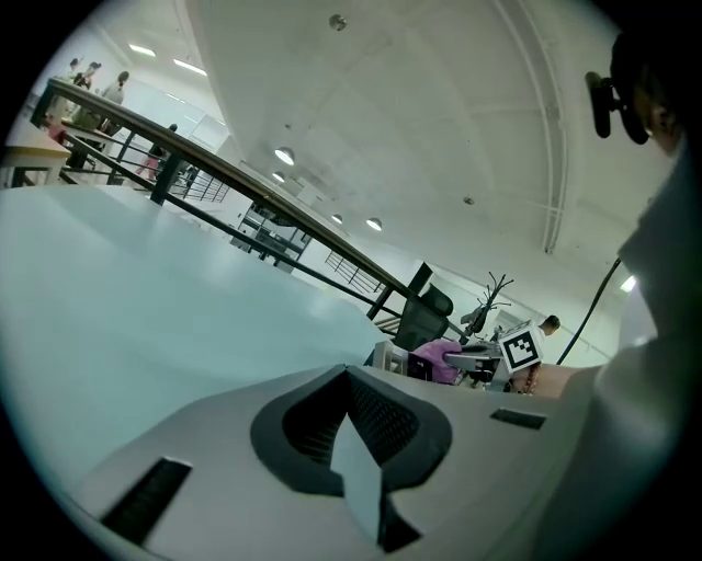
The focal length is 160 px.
(1) dist the cloth @ [440, 356] to pixel [416, 176]? (in feet) Leave out the unit.
Solution: 13.5
(2) What's the range from the camera to pixel [201, 336]? (in feet) Leave out the unit.
Solution: 0.6
(3) Any idea how far pixel [430, 194] is from pixel [218, 193]? (in feet) Leave out the unit.
Solution: 22.3
(4) What's the distance from my viewpoint to the cloth @ [440, 356]? (in feet) Leave out the unit.
Solution: 1.1
(5) How much is the distance from pixel [201, 336] to pixel [309, 150]? (in feet) Leave out the unit.
Solution: 18.3
